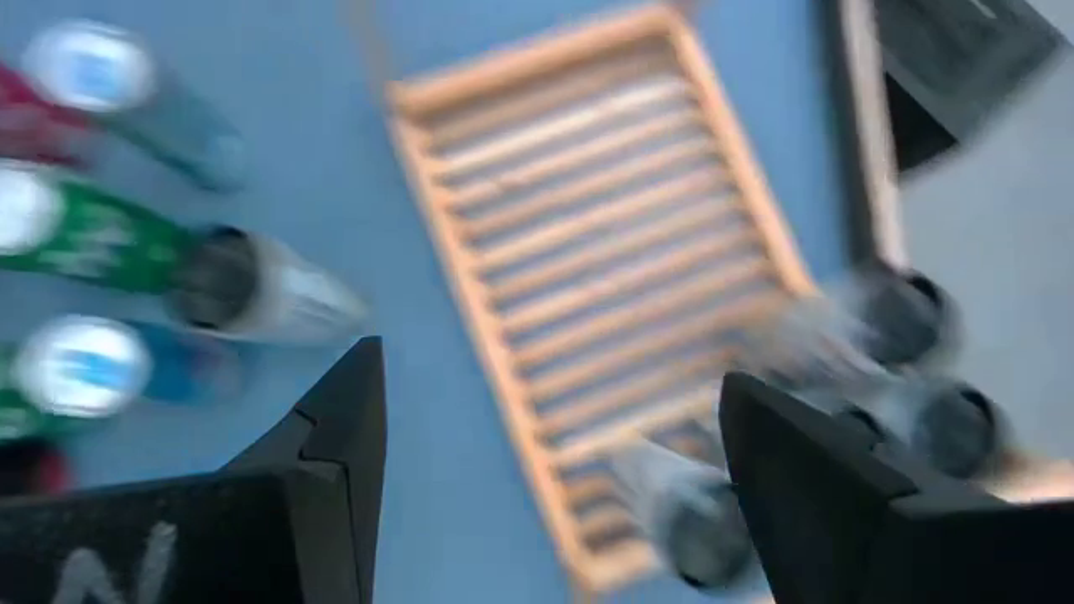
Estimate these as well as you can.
> If the photo were mistakenly rotated 180 degrees and then flipped top-to-bottom, which side of centre would the slim can at (94, 69) be on, left or right?
Right
> To decrease the gap between the white can at (252, 294) and the green can at (84, 235) by moving only the white can at (252, 294), do I sweep it right or left in the image?
Left
> Which edge should a side-to-side scan start from, right or left, if the white can at (252, 294) is meant to come after the green can at (84, 235)?
Left
